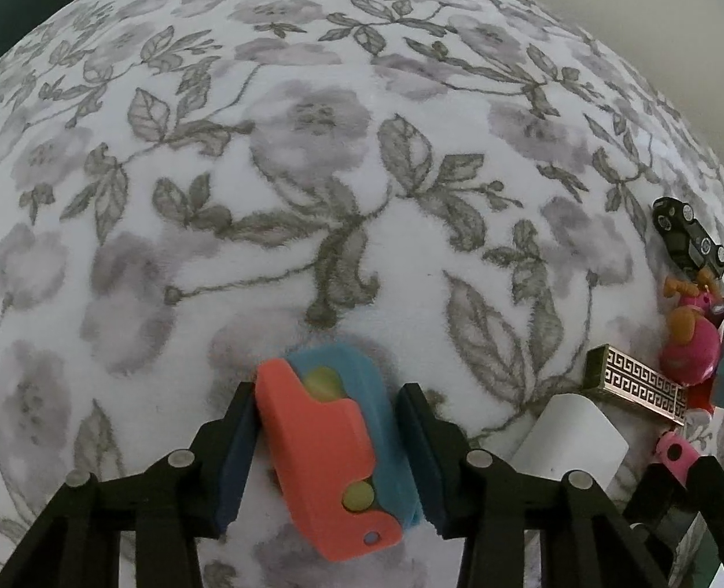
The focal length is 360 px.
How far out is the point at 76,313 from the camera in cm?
11.9

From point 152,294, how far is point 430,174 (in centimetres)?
13.5

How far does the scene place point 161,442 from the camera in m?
0.109

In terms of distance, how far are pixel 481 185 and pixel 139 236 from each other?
16.1 centimetres

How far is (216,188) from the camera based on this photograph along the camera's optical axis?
0.477ft

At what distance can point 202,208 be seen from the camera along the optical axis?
0.141 m

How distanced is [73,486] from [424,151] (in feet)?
0.615

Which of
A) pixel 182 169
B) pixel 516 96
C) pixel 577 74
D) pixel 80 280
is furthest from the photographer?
pixel 577 74

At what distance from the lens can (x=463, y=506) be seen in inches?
2.66

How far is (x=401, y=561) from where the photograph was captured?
0.106 m

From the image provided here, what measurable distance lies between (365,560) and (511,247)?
0.144 meters

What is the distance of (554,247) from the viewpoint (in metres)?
0.156

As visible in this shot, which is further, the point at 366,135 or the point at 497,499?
the point at 366,135

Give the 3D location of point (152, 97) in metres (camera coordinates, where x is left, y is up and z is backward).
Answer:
(0.122, 0.121, -0.163)

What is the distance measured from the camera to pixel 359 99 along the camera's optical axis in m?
0.172

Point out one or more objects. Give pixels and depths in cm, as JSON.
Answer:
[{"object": "floral cloth", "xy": [269, 164], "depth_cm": 15.2}]

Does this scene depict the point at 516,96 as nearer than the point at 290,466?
No

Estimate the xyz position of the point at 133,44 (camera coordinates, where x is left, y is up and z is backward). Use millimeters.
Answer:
(171, 200, -184)
